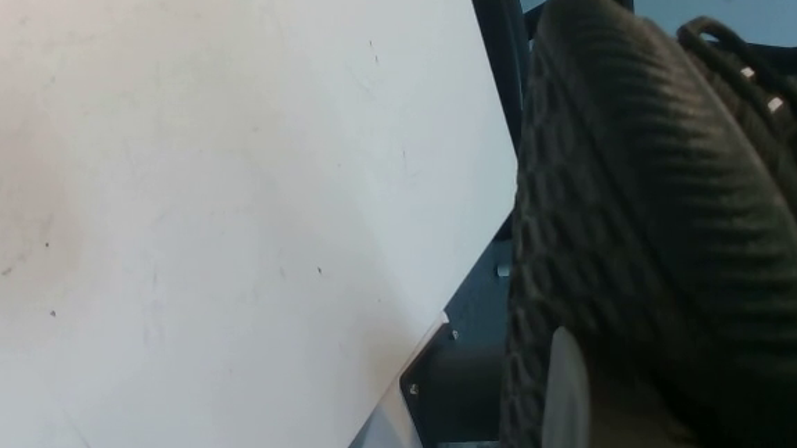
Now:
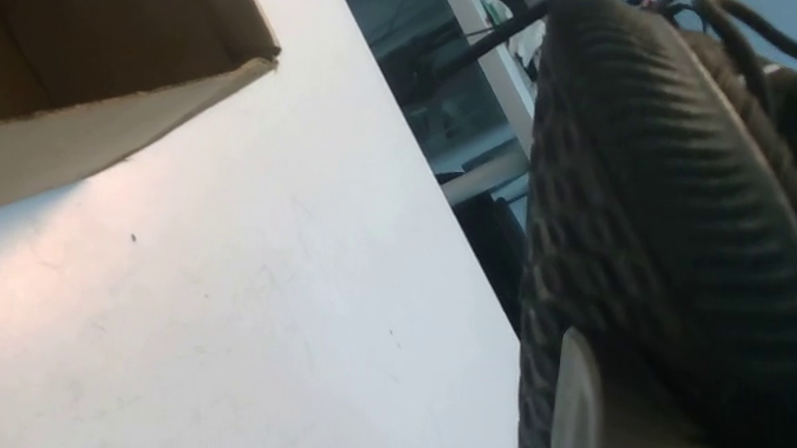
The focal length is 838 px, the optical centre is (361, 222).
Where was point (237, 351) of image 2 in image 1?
[203, 19]
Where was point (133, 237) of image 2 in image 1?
out of view
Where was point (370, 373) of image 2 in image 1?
[341, 79]
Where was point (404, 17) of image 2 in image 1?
out of view
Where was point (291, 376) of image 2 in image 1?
[258, 61]
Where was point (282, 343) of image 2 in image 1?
[252, 23]
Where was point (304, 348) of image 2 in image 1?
[275, 35]
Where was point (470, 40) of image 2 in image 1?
out of view
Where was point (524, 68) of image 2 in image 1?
out of view
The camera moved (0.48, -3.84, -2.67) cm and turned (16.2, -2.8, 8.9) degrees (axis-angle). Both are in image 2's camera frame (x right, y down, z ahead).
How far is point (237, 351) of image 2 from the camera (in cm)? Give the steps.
Same point in image 1: (203, 19)
Lens distortion: small
Corrected for the turn = (203, 19) rotated by (-16.2, 2.8, -8.9) degrees = (238, 282)
Shift in y = 282 − 351 = -69 px
Pixels from centre = 282 − 222 = 60 px
Depth = (focal length × move down − pixels from centre × move ahead) ÷ shift = (838 × (-3.84) − 60 × (-2.67)) ÷ (-69) = (-3217.92 − (-160.2)) ÷ (-69) = -3057.72 ÷ (-69) = 44.3 cm
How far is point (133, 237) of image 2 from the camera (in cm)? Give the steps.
Same point in image 1: out of view, so can't triangulate
Depth by eye ≈ 42.0 cm
